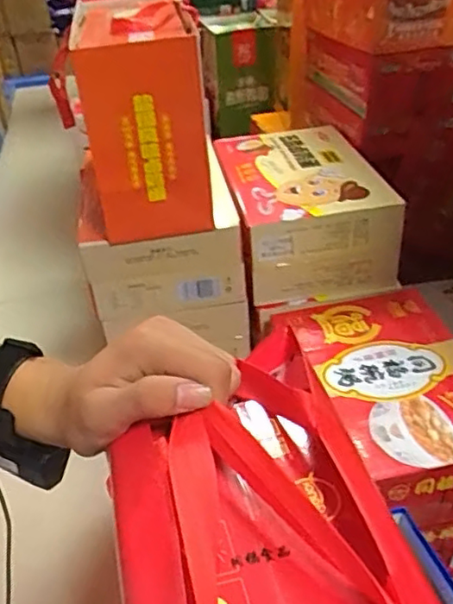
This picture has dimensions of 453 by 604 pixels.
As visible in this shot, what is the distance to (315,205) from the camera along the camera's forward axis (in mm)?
992

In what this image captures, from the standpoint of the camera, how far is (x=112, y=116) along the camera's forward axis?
833 mm

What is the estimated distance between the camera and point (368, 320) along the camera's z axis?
3.215ft

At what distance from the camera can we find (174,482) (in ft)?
0.933

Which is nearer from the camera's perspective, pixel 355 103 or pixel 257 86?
pixel 355 103

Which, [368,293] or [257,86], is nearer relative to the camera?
[368,293]

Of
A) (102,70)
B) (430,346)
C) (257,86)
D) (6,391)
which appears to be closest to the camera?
(6,391)

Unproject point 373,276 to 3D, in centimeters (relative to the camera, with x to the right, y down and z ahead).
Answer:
(25.0, -4.2, 105.2)

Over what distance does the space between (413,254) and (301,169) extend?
373 millimetres

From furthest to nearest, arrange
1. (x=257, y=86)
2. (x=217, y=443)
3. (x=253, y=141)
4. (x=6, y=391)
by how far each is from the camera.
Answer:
(x=257, y=86)
(x=253, y=141)
(x=6, y=391)
(x=217, y=443)

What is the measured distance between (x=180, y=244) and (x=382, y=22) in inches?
23.40

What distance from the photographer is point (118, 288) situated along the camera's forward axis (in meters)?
0.994

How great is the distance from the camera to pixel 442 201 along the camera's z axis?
126.2 cm

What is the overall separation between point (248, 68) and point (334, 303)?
1036 mm

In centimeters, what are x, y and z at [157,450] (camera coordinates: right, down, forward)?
(-3.5, 7.5, 30.1)

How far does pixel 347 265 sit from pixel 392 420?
322 mm

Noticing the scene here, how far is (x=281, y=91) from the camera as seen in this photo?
5.634ft

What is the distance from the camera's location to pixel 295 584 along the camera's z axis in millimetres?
261

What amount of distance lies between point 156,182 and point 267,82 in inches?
40.32

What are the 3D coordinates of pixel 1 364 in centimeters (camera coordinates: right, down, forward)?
(-14.1, 3.9, 37.4)

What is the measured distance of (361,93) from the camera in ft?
3.904

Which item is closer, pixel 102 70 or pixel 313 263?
pixel 102 70

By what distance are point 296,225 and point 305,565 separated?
742 millimetres
